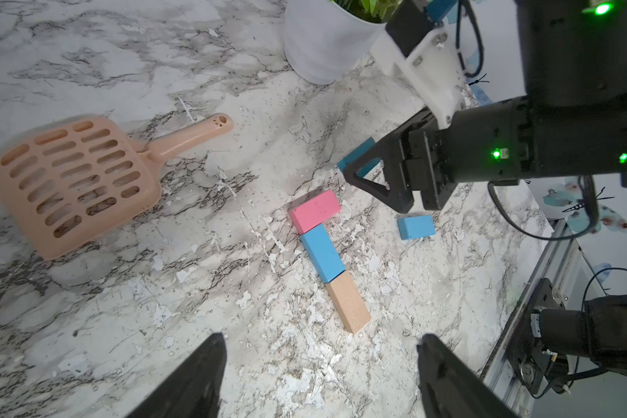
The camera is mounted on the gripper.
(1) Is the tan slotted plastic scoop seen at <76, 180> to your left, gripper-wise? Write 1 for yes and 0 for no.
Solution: 1
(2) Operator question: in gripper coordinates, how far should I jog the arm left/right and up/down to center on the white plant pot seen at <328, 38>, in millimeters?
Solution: Right: 9 mm / up: 121 mm
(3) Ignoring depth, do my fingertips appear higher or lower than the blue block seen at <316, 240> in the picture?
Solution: Lower
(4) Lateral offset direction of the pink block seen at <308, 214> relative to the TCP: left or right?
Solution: Left
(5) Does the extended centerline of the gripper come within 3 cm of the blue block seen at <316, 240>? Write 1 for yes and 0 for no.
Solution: 0
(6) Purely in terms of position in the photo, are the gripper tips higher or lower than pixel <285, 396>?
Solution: Higher
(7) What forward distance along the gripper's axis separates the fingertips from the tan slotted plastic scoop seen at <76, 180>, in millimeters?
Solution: 121 mm
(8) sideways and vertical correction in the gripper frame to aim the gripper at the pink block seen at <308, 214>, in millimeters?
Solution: Left: 13 mm / down: 50 mm
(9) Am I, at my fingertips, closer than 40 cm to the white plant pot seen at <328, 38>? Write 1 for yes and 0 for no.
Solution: 1
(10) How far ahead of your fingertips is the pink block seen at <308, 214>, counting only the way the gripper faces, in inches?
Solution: 7.3 in
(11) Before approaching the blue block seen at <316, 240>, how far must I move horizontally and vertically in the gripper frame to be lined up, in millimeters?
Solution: Left: 5 mm / down: 72 mm
